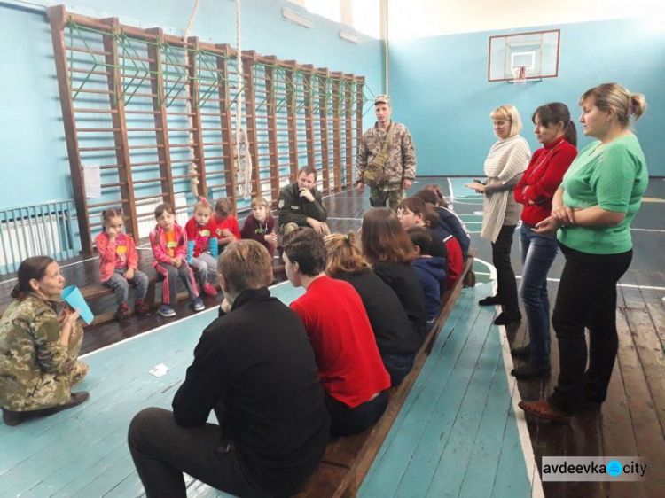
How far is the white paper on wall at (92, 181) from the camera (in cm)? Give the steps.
Opposite edges: (90, 164), (92, 199)
Physical size: about 34.3 cm
Size in pixels = sqrt((92 - 90)^2 + (199 - 164)^2) = 35 px
Focal length: about 490 px
Depth = focal length * physical size / size in pixels = 490 * 34.3 / 35 = 480.2 cm
